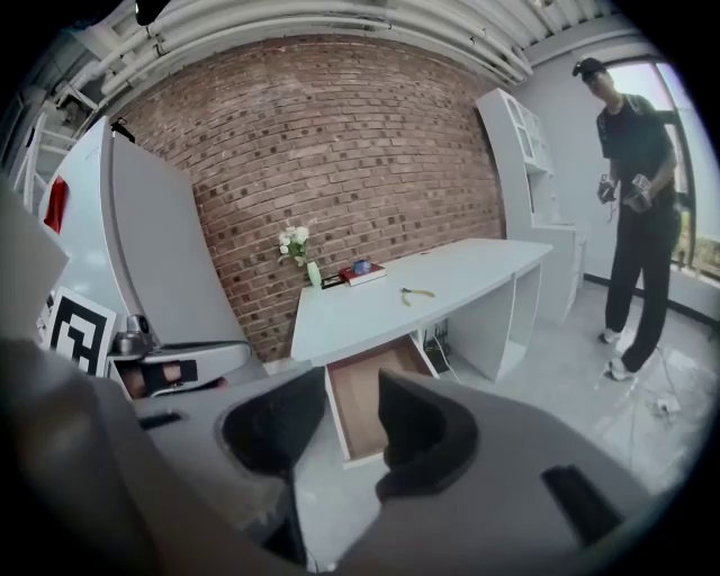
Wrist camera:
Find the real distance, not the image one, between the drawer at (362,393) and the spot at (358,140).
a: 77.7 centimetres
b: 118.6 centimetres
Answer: b
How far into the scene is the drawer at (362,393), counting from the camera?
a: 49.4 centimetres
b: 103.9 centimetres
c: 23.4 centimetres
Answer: a
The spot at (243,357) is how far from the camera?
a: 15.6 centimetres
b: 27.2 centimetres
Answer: a
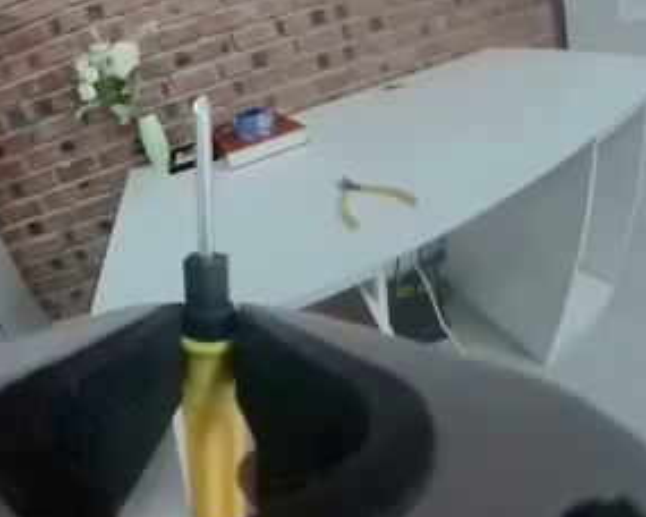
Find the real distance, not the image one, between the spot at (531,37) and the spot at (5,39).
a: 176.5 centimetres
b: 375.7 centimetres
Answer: a
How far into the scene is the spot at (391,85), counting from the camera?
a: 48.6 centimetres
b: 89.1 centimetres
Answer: b
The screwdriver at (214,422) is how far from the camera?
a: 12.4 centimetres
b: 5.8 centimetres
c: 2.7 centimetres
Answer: a
